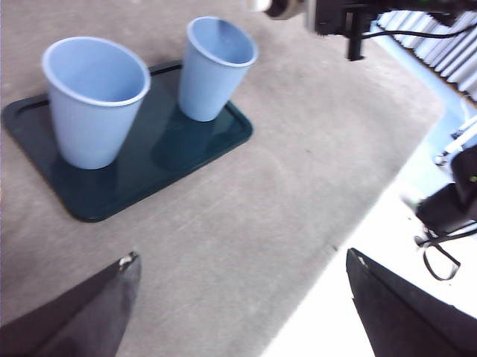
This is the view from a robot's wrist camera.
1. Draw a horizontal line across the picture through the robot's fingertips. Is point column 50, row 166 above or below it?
Above
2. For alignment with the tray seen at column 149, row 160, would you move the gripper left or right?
Left
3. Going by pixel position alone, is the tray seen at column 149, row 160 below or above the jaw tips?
Above
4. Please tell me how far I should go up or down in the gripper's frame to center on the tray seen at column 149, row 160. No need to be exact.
4 centimeters down
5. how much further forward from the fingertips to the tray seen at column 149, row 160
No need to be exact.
Approx. 26 centimeters
